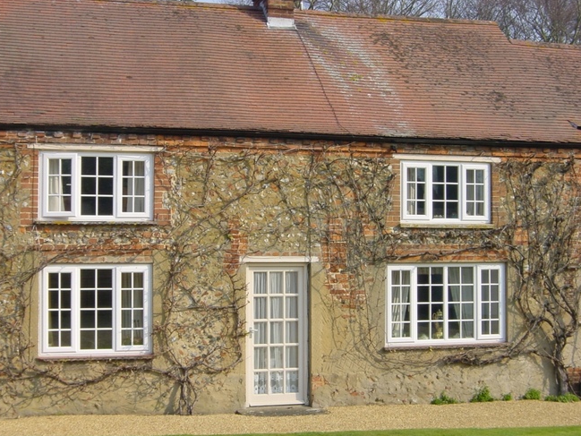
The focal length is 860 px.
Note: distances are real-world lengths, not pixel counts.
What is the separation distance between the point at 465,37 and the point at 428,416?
858 centimetres

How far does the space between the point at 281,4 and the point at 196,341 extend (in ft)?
23.6

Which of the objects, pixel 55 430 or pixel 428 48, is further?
pixel 428 48

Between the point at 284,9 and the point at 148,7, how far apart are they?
2.68 metres

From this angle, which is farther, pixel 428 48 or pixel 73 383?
pixel 428 48

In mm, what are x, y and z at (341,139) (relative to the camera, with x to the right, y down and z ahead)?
(856, -1322, 14467)

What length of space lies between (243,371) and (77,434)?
119 inches

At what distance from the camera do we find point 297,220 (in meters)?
14.2

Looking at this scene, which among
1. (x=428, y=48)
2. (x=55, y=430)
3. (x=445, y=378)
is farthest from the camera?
(x=428, y=48)

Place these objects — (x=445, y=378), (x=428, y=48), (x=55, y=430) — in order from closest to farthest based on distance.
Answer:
1. (x=55, y=430)
2. (x=445, y=378)
3. (x=428, y=48)

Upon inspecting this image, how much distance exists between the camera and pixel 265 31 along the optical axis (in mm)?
16994

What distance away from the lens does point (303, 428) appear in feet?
40.7

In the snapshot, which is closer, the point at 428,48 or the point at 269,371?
the point at 269,371

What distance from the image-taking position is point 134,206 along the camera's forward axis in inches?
541

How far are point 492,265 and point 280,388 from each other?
4279 mm

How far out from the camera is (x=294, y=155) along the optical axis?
1430cm

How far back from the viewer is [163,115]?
1405cm

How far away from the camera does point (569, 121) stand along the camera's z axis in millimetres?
16028

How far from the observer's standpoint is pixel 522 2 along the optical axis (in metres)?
34.9

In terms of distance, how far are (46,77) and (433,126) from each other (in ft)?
22.0

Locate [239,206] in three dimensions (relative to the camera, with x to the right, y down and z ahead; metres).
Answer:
(-0.83, -0.19, 14.02)

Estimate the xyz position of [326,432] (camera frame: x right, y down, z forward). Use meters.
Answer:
(0.49, 2.97, 11.90)

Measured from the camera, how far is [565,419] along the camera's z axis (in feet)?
43.8
